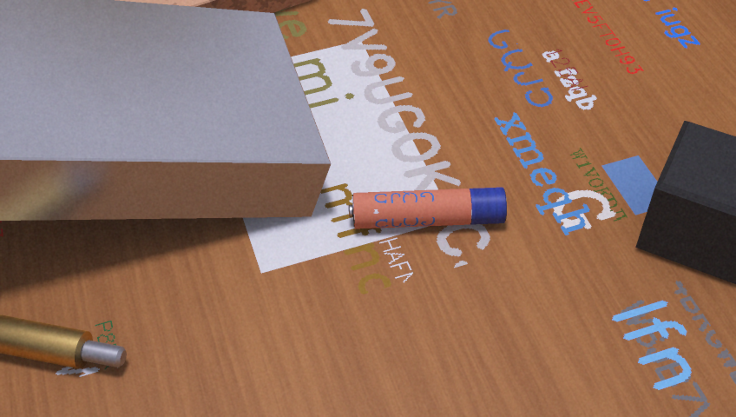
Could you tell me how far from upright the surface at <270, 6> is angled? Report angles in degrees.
10

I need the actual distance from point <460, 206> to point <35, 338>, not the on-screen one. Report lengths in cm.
12

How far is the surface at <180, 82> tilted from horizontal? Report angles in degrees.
19

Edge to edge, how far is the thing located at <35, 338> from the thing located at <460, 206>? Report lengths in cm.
7

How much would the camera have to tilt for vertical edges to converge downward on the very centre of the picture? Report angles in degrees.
40

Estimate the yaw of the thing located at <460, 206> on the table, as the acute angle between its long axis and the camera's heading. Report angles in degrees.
89

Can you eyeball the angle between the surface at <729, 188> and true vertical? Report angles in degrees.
90

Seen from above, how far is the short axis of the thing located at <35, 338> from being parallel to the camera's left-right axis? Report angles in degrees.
76

